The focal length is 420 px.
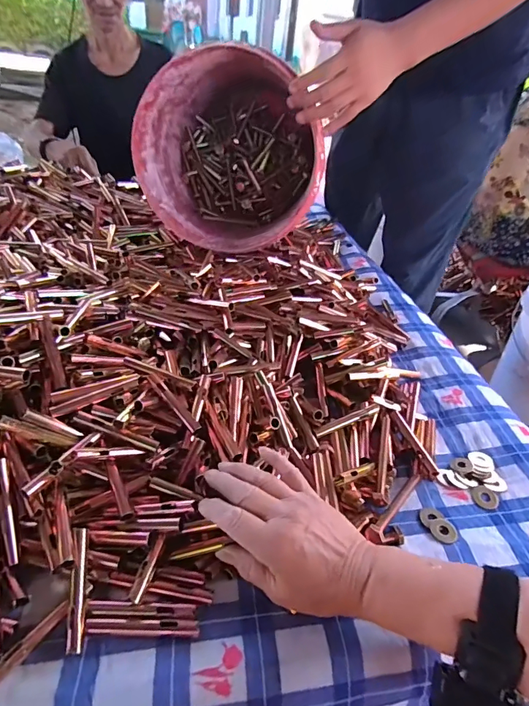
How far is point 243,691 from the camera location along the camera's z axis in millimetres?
299

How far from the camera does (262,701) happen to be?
0.298 m

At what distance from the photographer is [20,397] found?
40.5cm

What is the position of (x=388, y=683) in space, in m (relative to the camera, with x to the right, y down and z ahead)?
(0.094, 0.250, 0.320)

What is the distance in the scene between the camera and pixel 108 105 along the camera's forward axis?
122.9 centimetres

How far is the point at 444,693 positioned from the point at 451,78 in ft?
2.596

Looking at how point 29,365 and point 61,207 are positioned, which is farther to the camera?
point 61,207

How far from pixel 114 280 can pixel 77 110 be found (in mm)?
929

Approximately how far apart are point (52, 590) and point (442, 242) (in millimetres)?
850

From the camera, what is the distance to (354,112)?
0.596m

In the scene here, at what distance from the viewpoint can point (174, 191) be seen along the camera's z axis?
0.780m

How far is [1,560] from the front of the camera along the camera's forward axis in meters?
0.330

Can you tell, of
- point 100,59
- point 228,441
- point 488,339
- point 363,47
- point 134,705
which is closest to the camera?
point 134,705

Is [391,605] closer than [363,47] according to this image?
Yes

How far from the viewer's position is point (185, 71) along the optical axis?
0.631 m

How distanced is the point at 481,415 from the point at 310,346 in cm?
23.0

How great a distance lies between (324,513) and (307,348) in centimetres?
25.4

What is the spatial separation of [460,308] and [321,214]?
874 millimetres

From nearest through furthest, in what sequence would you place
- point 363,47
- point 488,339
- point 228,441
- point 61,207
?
point 228,441 → point 363,47 → point 61,207 → point 488,339

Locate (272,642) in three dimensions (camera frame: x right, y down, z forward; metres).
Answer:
(0.006, 0.219, 0.319)

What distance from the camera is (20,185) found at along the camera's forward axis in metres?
0.815

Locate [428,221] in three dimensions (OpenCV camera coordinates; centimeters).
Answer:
(33.1, -26.4, 85.1)
